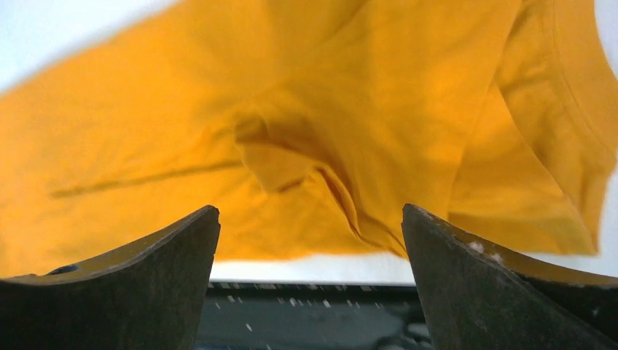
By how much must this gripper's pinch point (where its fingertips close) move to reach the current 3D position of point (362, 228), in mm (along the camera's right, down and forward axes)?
(40, 23, 93)

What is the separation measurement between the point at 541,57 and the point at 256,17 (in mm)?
191

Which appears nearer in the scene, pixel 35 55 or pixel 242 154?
pixel 242 154

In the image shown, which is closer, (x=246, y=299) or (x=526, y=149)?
(x=526, y=149)

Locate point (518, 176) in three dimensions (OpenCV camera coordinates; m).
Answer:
(0.126, 0.000, 0.189)

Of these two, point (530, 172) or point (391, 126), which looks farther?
point (391, 126)

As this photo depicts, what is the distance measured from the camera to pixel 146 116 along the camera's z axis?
11.04 inches

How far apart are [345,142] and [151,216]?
208 millimetres

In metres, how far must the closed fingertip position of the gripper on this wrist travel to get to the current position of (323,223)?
0.11

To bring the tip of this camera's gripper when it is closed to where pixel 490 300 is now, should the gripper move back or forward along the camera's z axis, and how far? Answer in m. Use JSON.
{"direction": "back", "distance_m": 0.072}

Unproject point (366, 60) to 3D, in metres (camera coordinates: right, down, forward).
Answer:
(0.038, -0.080, 0.217)

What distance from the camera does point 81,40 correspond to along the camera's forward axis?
28.2 centimetres

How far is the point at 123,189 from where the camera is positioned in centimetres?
31.0

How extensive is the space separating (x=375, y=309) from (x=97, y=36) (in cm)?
34.2

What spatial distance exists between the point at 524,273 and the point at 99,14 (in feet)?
1.14

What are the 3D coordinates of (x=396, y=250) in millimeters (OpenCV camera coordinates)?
(65, 56, 239)

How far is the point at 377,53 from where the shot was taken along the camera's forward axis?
0.703 ft

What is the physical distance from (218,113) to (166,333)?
7.67 inches

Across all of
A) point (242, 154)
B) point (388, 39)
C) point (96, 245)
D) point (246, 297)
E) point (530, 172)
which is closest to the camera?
point (530, 172)

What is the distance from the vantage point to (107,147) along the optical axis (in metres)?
0.30

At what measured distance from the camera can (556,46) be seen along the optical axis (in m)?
0.18

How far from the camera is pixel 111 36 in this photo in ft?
0.89

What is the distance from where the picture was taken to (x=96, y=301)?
6.5 cm

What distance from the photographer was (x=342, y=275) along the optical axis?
0.872 feet

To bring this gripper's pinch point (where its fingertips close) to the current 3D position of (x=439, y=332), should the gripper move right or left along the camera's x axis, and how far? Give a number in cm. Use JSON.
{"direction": "right", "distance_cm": 4.5}

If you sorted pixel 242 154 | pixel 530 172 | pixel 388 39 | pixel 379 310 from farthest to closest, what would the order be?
pixel 379 310 > pixel 242 154 > pixel 388 39 > pixel 530 172

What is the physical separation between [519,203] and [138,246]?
0.648 ft
